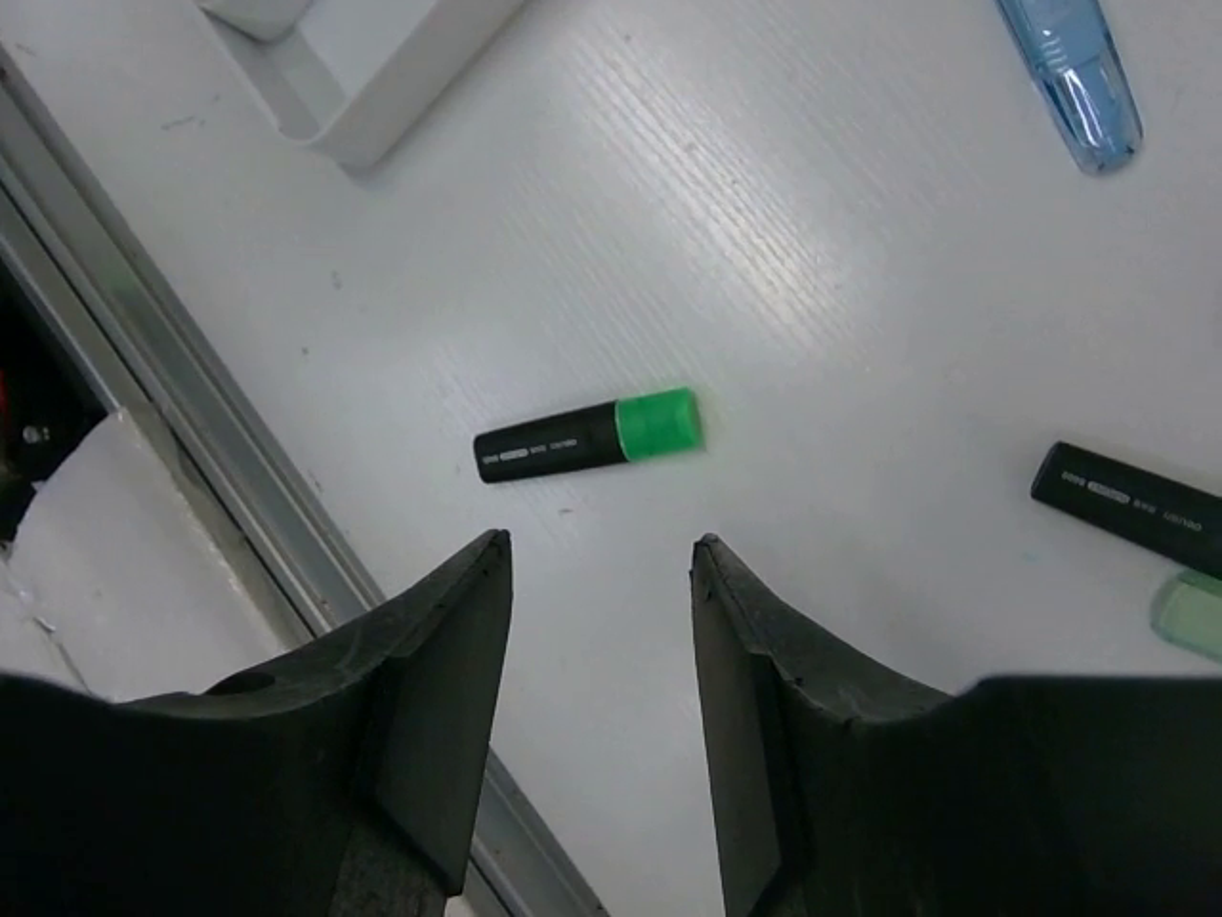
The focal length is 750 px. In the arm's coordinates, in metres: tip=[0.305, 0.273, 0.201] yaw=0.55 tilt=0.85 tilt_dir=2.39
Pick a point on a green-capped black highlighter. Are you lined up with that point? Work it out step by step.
Green-capped black highlighter: pixel (587, 438)
Where the gripper would land if it went straight down: (739, 472)
Error right in the image ≈ -0.062 m
Error up in the image ≈ 0.015 m
Image right, in the arm's axes = (cos(yaw), sin(yaw)) = (cos(0.55), sin(0.55)) = (0.853, 0.523)
Image up, in the arm's axes = (-sin(yaw), cos(yaw)) = (-0.523, 0.853)
Move = error right * image right + error up * image up = -0.062 * (0.853, 0.523) + 0.015 * (-0.523, 0.853) = (-0.061, -0.020) m
Target = tip + move = (0.305, 0.273) + (-0.061, -0.020) = (0.244, 0.253) m
Length of the move = sqrt((-0.061)^2 + (-0.020)^2) = 0.064 m
Lined up (within 0.02 m)? 0.064 >= 0.02, so no
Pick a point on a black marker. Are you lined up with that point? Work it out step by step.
Black marker: pixel (1127, 507)
Where the gripper would land if it went straight down: (739, 472)
Error right in the image ≈ 0.143 m
Error up in the image ≈ -0.008 m
Image right, in the arm's axes = (cos(yaw), sin(yaw)) = (cos(0.55), sin(0.55)) = (0.853, 0.523)
Image up, in the arm's axes = (-sin(yaw), cos(yaw)) = (-0.523, 0.853)
Move = error right * image right + error up * image up = 0.143 * (0.853, 0.523) + (-0.008) * (-0.523, 0.853) = (0.126, 0.068) m
Target = tip + move = (0.305, 0.273) + (0.126, 0.068) = (0.431, 0.341) m
Length of the move = sqrt(0.126^2 + 0.068^2) = 0.143 m
Lined up (within 0.02 m)? 0.143 >= 0.02, so no
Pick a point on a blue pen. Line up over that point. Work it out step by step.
Blue pen: pixel (1074, 77)
Where the gripper would land if it went straight down: (739, 472)
Error right in the image ≈ 0.121 m
Error up in the image ≈ 0.145 m
Image right, in the arm's axes = (cos(yaw), sin(yaw)) = (cos(0.55), sin(0.55)) = (0.853, 0.523)
Image up, in the arm's axes = (-sin(yaw), cos(yaw)) = (-0.523, 0.853)
Move = error right * image right + error up * image up = 0.121 * (0.853, 0.523) + 0.145 * (-0.523, 0.853) = (0.027, 0.187) m
Target = tip + move = (0.305, 0.273) + (0.027, 0.187) = (0.332, 0.460) m
Length of the move = sqrt(0.027^2 + 0.187^2) = 0.189 m
Lined up before the move (within 0.02 m)? 0.189 >= 0.02, so no
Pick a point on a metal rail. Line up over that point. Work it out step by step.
Metal rail: pixel (172, 438)
Where the gripper would land if it went straight down: (739, 472)
Error right in the image ≈ -0.316 m
Error up in the image ≈ 0.011 m
Image right, in the arm's axes = (cos(yaw), sin(yaw)) = (cos(0.55), sin(0.55)) = (0.853, 0.523)
Image up, in the arm's axes = (-sin(yaw), cos(yaw)) = (-0.523, 0.853)
Move = error right * image right + error up * image up = -0.316 * (0.853, 0.523) + 0.011 * (-0.523, 0.853) = (-0.275, -0.156) m
Target = tip + move = (0.305, 0.273) + (-0.275, -0.156) = (0.030, 0.117) m
Length of the move = sqrt((-0.275)^2 + (-0.156)^2) = 0.316 m
Lined up before the move (within 0.02 m)? 0.316 >= 0.02, so no
